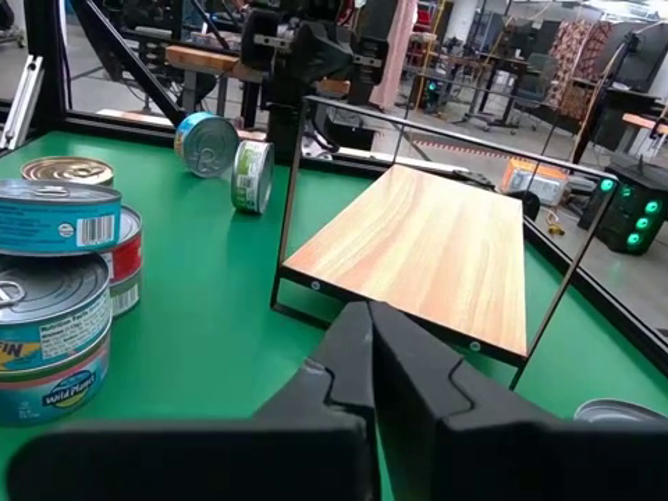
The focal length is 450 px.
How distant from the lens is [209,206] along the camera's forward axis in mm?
554

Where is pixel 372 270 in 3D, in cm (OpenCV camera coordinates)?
(3.2, 1.7, 38.7)

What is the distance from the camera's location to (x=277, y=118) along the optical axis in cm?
71.0

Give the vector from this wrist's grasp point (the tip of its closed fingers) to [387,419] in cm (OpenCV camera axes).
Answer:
(0.4, 1.3, -2.5)

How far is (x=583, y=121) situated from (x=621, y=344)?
12.521 feet

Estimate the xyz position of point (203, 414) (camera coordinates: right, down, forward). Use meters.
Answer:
(-0.081, 0.101, 0.276)

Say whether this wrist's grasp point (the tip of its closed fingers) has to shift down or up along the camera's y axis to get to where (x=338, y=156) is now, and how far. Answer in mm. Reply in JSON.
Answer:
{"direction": "up", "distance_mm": 181}

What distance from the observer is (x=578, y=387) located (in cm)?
37.5

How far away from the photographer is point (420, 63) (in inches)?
185.14

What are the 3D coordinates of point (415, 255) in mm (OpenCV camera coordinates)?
(76, 5, 430)

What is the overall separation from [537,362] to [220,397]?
270 mm

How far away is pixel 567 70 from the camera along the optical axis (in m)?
3.813

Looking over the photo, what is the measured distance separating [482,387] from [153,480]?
47mm

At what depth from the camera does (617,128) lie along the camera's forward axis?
145.11 inches

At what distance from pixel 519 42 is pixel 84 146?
4.426 m

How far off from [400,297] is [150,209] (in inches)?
12.57

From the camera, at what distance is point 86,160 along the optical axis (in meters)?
0.487

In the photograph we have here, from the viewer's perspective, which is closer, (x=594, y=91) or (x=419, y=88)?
(x=594, y=91)

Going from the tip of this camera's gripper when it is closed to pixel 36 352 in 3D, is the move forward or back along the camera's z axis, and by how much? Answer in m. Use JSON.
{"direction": "forward", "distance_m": 0.114}

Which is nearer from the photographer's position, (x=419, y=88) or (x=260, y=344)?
(x=260, y=344)

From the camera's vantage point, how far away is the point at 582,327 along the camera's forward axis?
0.463 metres

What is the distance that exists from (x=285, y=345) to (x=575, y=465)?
32.1 centimetres

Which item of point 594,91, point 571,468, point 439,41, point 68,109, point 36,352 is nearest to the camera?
point 571,468

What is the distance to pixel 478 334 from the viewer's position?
0.332 metres

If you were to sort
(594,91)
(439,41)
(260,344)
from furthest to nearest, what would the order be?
(439,41)
(594,91)
(260,344)

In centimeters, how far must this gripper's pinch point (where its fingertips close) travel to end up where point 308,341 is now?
25.6

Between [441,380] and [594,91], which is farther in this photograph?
[594,91]
